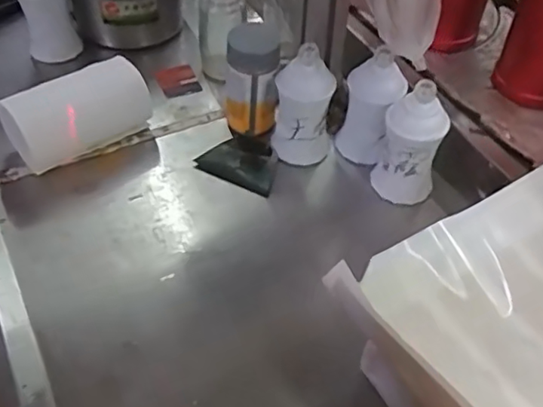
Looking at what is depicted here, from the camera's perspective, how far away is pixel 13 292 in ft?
1.568

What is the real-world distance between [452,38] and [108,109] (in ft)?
1.284

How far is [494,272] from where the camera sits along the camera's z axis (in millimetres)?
434

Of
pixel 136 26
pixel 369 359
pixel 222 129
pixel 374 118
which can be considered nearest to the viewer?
pixel 369 359

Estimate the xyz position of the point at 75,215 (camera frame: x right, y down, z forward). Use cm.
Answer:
(-18.1, 1.1, 54.7)

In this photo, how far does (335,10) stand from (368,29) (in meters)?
0.157

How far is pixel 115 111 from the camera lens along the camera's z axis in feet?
1.971

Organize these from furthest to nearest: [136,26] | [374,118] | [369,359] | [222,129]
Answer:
[136,26]
[222,129]
[374,118]
[369,359]

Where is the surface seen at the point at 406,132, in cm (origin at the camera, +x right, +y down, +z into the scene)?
(11.9, -6.3, 51.2)

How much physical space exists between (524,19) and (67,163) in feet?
1.590

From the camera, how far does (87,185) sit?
57.6cm

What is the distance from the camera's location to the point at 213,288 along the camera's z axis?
0.498 meters

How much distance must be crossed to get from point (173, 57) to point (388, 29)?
0.326m

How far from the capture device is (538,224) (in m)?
0.468

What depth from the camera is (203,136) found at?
0.620 meters

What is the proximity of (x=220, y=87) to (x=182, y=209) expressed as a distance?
0.657 feet

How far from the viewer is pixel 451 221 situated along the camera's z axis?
44.8 cm

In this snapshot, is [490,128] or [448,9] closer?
[490,128]

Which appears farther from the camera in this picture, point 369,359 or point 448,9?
point 448,9

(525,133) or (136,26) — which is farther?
(136,26)

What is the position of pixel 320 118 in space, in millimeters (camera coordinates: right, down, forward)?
(49, -83, 568)

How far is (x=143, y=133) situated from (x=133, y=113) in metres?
0.023

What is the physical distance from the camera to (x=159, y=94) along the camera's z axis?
25.91 inches
